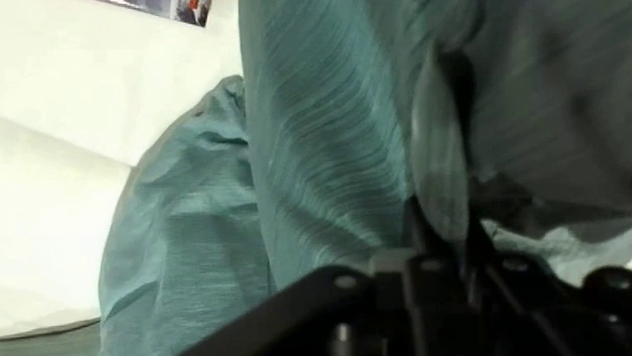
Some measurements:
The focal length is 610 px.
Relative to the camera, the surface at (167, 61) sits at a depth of 590 millimeters.
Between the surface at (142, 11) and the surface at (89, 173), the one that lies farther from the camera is the surface at (89, 173).
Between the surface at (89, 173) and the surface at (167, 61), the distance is 202 millimeters.
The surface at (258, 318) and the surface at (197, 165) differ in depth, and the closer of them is the surface at (258, 318).
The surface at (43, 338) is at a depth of 930 millimeters.
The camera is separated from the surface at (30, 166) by 703 millimeters.
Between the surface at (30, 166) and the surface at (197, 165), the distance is 230 millimeters.
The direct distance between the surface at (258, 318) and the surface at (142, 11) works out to 488 millimeters.
